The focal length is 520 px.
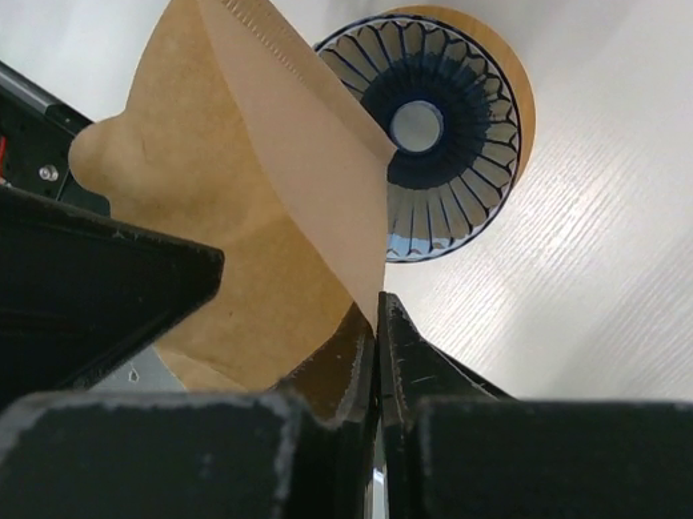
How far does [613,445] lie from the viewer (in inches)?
1.21

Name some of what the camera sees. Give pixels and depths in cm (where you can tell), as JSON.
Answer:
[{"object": "blue ribbed dripper", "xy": [436, 145], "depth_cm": 26.4}, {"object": "tan coffee filter", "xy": [271, 185]}]

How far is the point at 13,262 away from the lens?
0.103m

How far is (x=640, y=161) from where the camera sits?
0.344m

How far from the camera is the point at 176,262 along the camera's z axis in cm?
12.8

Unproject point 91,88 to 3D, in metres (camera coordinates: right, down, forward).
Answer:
(-0.206, -0.139, 0.429)

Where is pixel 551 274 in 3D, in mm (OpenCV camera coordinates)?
(155, 12, 386)

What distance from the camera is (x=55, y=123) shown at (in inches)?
17.29

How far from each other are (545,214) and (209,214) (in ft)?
0.952

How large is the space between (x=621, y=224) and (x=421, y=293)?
158mm

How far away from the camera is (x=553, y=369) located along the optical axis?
412mm

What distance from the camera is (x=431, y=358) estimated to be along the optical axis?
92 mm

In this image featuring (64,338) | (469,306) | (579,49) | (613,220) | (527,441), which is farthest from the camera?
(469,306)

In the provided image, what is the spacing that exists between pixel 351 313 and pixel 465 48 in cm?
12.0

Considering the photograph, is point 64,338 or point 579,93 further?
point 579,93

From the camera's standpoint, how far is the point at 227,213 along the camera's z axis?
0.480 ft

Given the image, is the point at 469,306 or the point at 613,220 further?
the point at 469,306

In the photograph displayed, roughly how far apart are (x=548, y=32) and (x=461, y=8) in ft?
0.196
